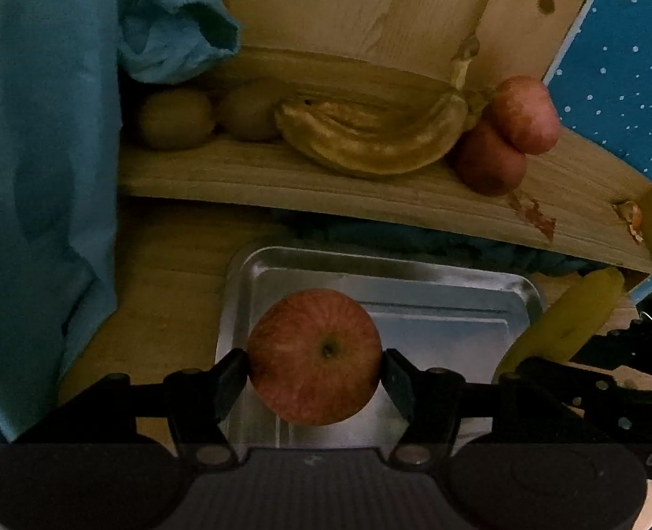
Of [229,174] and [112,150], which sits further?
[229,174]

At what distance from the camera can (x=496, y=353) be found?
27.5 centimetres

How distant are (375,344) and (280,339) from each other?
0.132 feet

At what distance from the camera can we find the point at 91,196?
183 millimetres

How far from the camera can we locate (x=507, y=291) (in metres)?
0.313

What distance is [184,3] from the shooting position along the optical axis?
0.156 meters

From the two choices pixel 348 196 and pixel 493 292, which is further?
pixel 493 292

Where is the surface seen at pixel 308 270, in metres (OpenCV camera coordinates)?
(-0.014, 0.005, 0.274)

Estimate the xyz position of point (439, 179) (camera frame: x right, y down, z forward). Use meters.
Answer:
(0.101, -0.075, 0.283)

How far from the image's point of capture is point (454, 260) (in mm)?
295

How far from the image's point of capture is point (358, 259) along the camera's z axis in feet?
0.907

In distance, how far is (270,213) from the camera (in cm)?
30.7

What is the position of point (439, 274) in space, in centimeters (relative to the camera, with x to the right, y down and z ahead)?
(10.2, 0.8, 29.3)

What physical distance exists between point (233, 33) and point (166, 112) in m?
0.076

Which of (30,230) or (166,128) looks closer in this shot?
(30,230)

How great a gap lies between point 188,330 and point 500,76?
1.158ft

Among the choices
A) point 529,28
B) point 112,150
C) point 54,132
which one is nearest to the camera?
point 54,132

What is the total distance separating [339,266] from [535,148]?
19.6cm

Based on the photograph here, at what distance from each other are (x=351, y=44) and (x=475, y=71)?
0.382ft

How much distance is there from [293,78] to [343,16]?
72 millimetres

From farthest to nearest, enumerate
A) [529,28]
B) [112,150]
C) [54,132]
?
1. [529,28]
2. [112,150]
3. [54,132]

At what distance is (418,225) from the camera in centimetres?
26.5

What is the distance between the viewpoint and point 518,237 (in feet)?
0.910
